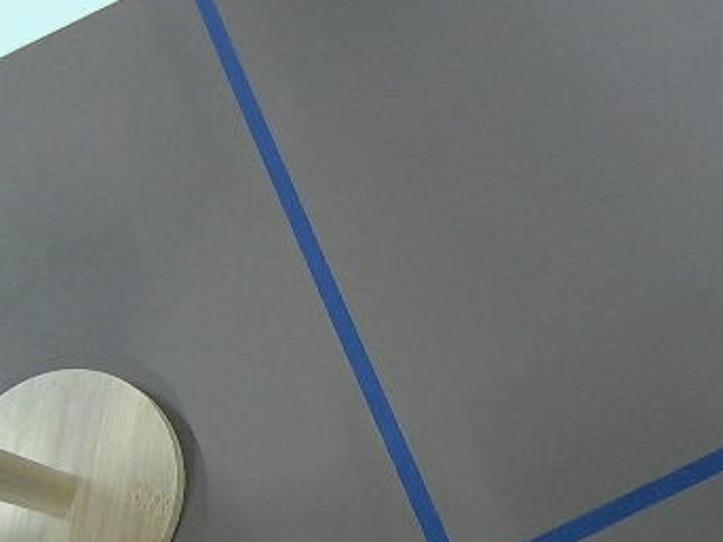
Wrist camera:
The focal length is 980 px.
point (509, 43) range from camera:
55 centimetres
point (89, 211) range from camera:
57 centimetres
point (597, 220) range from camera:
50 centimetres
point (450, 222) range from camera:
52 centimetres
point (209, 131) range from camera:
58 centimetres
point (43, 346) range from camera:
55 centimetres
